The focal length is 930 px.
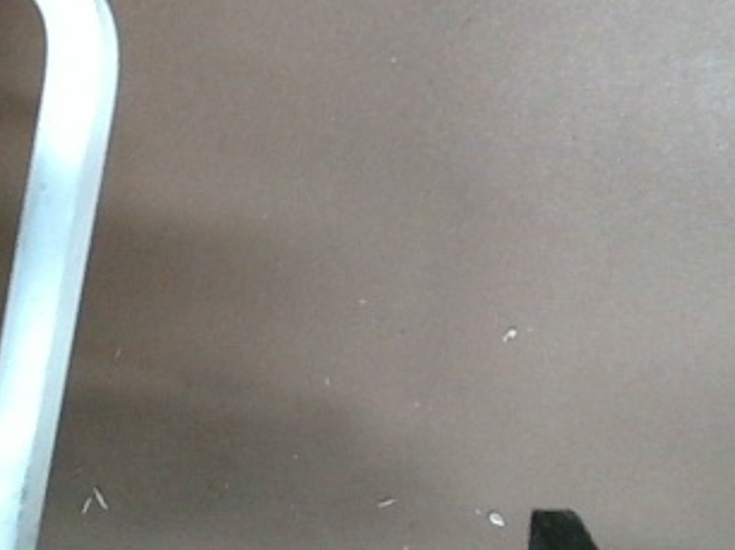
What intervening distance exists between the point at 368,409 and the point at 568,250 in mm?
74

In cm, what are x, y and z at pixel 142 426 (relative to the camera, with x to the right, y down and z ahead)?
(-6.9, 4.6, 28.5)

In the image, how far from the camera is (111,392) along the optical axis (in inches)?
11.22

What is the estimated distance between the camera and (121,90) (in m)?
0.274

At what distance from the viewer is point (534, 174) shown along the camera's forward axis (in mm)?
270

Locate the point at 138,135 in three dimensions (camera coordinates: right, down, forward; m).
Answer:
(-0.069, -0.042, 0.276)

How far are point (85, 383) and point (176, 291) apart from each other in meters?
0.041

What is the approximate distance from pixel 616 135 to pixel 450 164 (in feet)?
0.156

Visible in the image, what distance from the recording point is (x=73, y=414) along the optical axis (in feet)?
0.940

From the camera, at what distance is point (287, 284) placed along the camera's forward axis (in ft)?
0.912

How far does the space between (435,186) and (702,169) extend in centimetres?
7.5

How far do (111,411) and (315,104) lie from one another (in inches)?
4.44

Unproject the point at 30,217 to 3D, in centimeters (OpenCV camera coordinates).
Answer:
(-4.8, -0.8, 13.0)

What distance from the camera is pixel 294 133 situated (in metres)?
0.273

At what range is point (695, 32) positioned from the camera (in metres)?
0.263

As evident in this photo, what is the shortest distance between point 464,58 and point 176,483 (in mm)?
154

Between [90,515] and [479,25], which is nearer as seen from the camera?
[479,25]

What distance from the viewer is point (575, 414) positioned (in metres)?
0.276

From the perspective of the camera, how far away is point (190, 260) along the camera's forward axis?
0.279 meters
